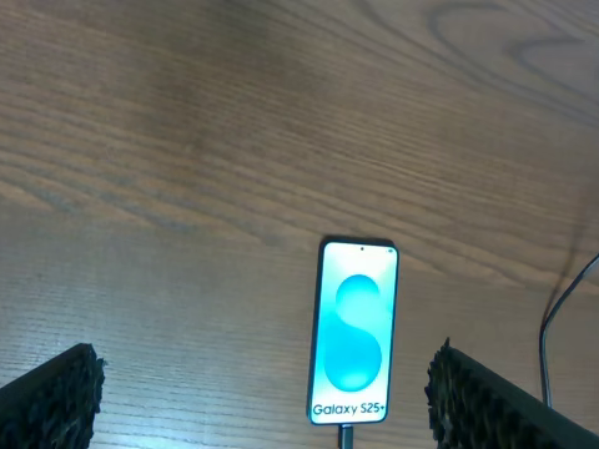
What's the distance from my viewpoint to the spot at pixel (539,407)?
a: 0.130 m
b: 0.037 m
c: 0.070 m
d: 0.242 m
c: 0.070 m
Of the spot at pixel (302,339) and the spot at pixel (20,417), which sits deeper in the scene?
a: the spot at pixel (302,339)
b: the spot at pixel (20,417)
a: the spot at pixel (302,339)
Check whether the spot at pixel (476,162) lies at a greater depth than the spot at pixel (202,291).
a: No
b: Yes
b: Yes
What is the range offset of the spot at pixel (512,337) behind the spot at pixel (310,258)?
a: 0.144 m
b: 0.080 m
b: 0.080 m
